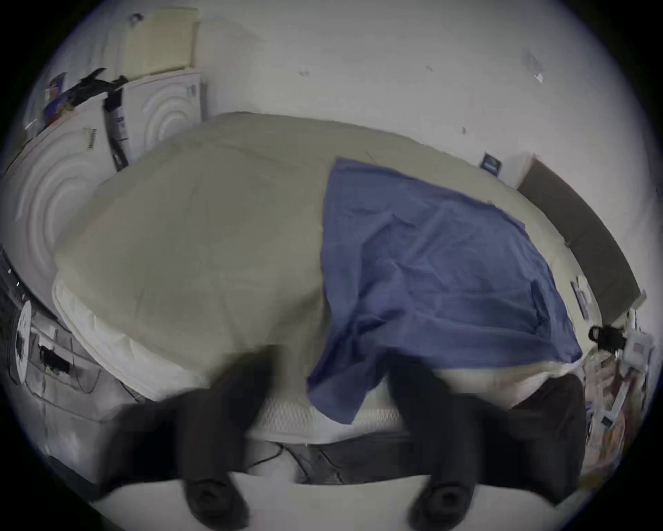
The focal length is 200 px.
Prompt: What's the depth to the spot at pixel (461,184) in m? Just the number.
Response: 0.562

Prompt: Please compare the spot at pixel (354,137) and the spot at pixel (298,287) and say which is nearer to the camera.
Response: spot at pixel (298,287)

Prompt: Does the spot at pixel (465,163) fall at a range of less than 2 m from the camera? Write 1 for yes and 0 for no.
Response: 1

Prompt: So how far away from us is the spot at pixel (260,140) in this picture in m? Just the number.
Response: 0.498

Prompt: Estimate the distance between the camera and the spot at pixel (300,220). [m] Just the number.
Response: 0.291

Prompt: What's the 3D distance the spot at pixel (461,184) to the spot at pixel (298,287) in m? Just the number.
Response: 0.684

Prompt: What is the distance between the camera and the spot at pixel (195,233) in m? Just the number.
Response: 0.247

